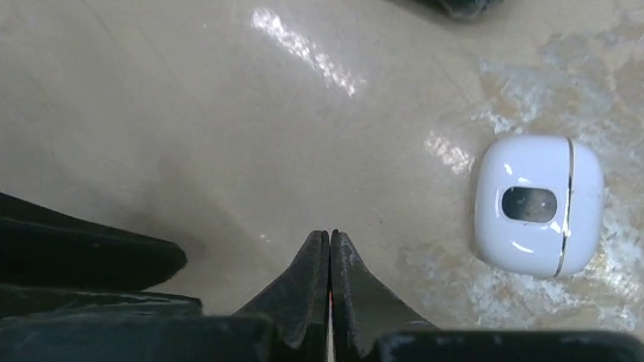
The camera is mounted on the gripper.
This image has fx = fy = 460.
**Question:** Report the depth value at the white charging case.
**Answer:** Estimated at 0.167 m.

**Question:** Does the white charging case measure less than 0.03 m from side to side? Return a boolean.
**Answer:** False

